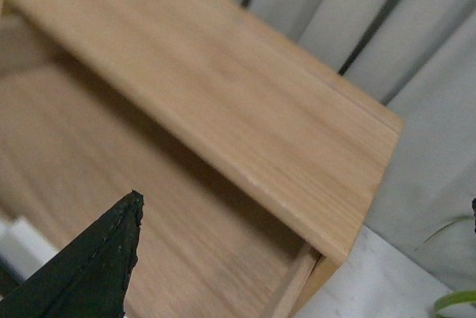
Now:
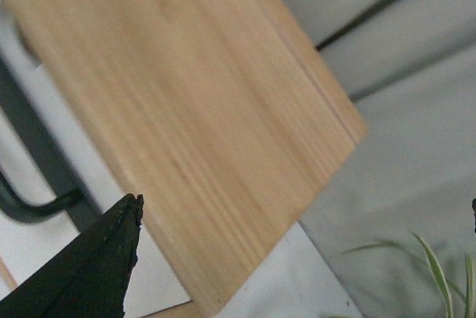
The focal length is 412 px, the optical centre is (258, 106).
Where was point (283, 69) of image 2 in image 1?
[321, 93]
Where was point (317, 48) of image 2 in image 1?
[340, 72]
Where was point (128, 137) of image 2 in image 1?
[241, 158]
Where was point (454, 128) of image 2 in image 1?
[474, 97]
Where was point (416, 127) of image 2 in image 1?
[443, 108]
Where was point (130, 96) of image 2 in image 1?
[231, 133]
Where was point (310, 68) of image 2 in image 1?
[340, 88]
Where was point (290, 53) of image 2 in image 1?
[321, 81]
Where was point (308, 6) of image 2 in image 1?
[320, 44]
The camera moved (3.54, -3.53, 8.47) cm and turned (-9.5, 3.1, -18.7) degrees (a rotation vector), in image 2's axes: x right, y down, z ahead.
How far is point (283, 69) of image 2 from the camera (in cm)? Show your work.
Same point in image 1: (321, 93)
Lens distortion: small
Without the rotation = (321, 93) rotated by (9.5, -3.1, 18.7) degrees = (311, 43)
Shift in x = 311 − 283 = 28 px
Pixels from centre = 311 − 258 = 53 px
Depth = (focal length × move right − pixels from centre × move ahead) / shift = (412 × 3.54 − 53 × 8.47) / 28 = (1458.48 − 448.91) / 28 = 1009.57 / 28 = 36.1 cm
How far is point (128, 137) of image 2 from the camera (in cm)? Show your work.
Same point in image 1: (241, 158)
Lens distortion: small
Without the rotation = (241, 158) rotated by (9.5, -3.1, 18.7) degrees = (214, 79)
Shift in x = 214 − 128 = 86 px
Pixels from centre = 214 − 258 = -44 px
Depth = (focal length × move right − pixels from centre × move ahead) / shift = (412 × 3.54 − (-44) × 8.47) / 86 = (1458.48 − (-372.68)) / 86 = 1831.16 / 86 = 21.3 cm
